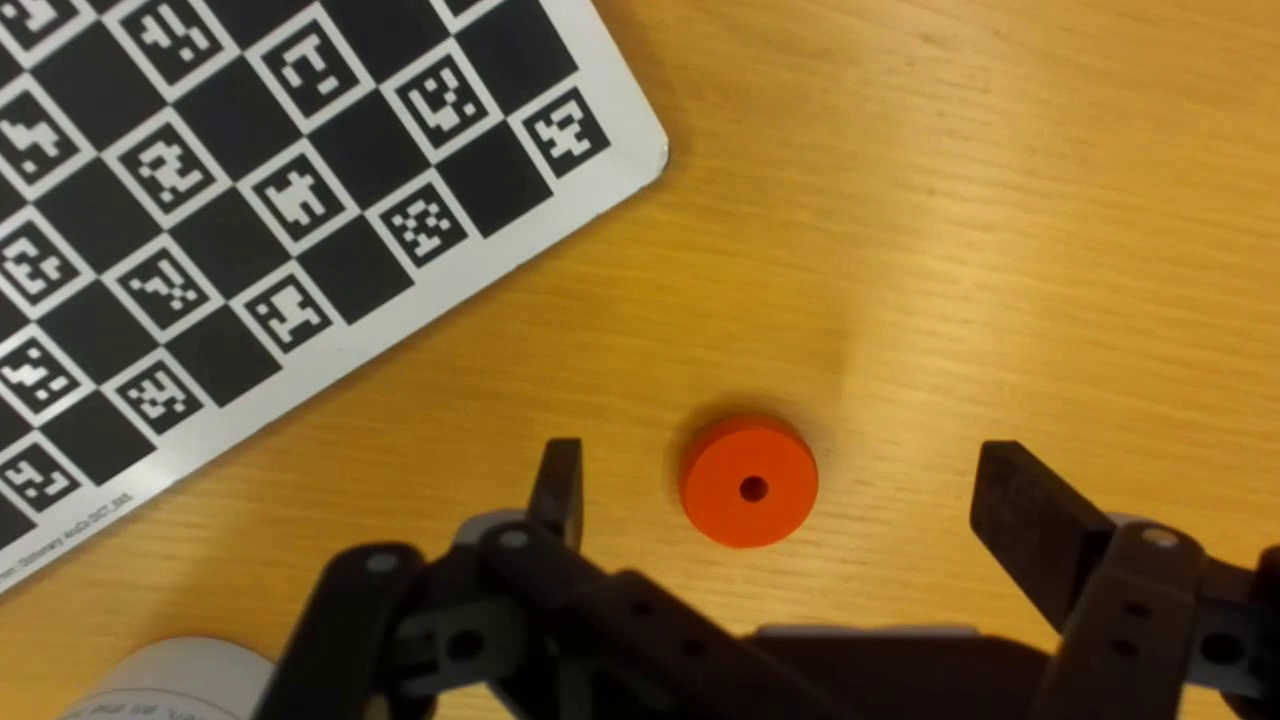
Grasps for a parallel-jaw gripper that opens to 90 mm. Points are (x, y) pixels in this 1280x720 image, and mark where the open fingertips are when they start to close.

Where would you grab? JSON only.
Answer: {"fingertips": [[645, 514], [846, 432]]}

